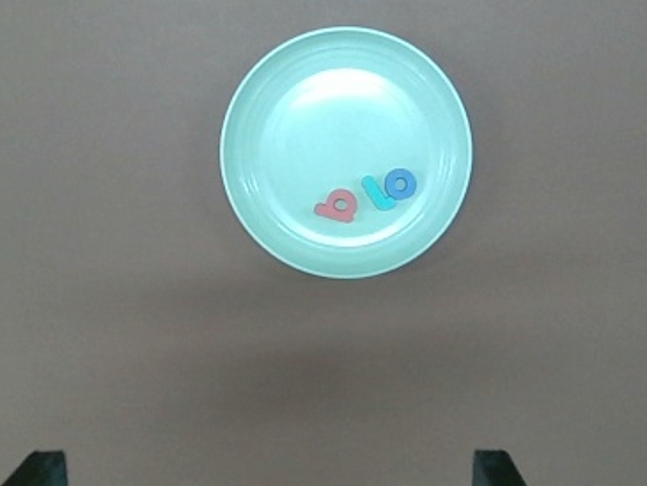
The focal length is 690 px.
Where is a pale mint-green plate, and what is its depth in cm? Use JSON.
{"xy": [342, 110], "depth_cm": 55.4}
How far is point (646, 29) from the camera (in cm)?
54.5
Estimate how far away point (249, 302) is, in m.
0.58
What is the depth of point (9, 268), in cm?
58.2
